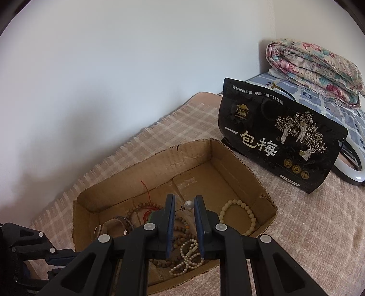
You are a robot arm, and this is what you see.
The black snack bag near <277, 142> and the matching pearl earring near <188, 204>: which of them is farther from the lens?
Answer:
the black snack bag
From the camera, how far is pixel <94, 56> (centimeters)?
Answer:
approx. 23.0cm
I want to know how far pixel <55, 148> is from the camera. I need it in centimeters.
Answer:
approx. 24.4cm
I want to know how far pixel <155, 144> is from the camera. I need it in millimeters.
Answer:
approx. 349mm
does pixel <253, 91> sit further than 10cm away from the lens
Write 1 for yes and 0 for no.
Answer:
1
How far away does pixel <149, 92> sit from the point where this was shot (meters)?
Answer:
approx. 0.376m
